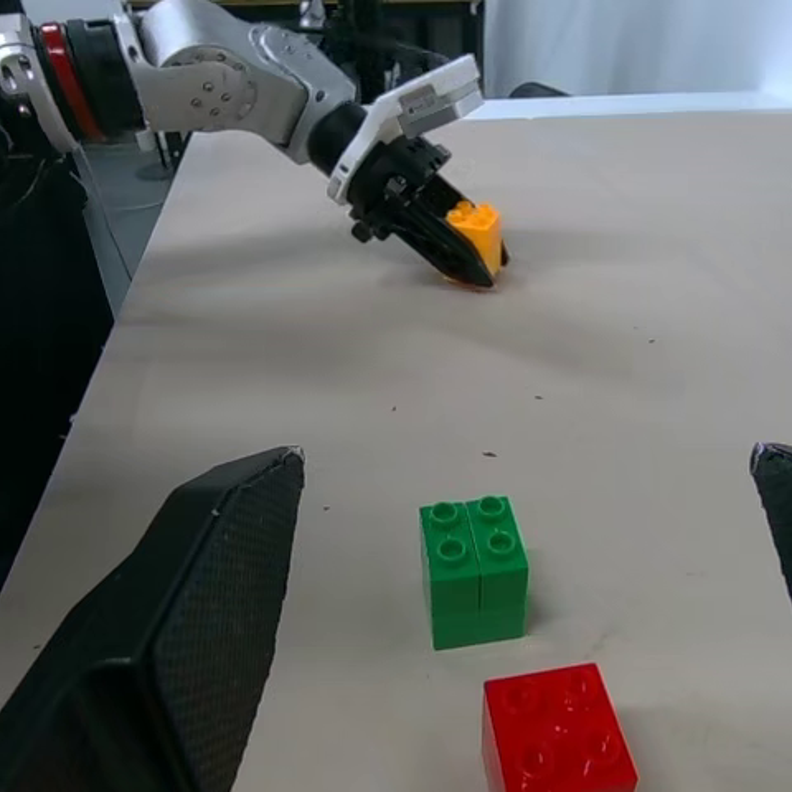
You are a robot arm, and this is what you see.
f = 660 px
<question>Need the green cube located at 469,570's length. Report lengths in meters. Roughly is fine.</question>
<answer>approx. 0.05 m</answer>
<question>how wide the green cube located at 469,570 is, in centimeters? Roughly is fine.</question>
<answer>approx. 3 cm</answer>
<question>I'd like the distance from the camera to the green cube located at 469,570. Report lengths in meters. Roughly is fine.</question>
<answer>approx. 0.19 m</answer>
